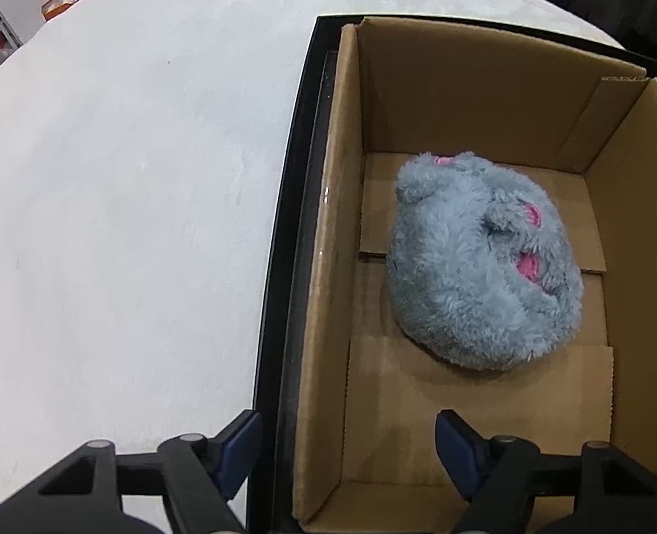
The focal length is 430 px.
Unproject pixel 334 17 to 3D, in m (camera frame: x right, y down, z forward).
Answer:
(0.002, -0.184, 0.275)

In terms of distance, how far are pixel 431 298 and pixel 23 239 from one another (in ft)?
1.010

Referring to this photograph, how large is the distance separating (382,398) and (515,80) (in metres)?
0.169

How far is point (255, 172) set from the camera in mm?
263

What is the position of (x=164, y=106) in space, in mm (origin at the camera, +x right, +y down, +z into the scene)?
(-129, -129, 303)

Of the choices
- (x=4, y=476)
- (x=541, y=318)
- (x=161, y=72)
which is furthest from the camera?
(x=161, y=72)

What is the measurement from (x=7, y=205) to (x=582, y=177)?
0.444 meters

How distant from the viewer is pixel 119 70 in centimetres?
33.7

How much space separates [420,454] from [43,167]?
36.0 centimetres

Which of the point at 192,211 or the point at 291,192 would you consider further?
the point at 192,211

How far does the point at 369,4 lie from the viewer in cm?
32.9

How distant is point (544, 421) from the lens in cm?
17.9

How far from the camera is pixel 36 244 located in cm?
27.0

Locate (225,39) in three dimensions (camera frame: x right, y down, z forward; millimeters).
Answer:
(-91, -201, 329)

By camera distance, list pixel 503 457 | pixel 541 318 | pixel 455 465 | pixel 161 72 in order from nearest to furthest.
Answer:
pixel 503 457
pixel 455 465
pixel 541 318
pixel 161 72

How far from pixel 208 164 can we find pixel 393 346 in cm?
17.0

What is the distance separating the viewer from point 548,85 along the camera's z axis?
17.7 centimetres

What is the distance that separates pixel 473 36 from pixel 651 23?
784mm

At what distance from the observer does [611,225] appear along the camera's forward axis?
0.655 ft

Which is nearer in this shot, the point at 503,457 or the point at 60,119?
the point at 503,457

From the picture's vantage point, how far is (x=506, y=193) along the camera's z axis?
6.21 inches

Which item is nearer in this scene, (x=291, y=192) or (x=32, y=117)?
(x=291, y=192)

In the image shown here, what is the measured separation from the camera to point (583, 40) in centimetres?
24.8
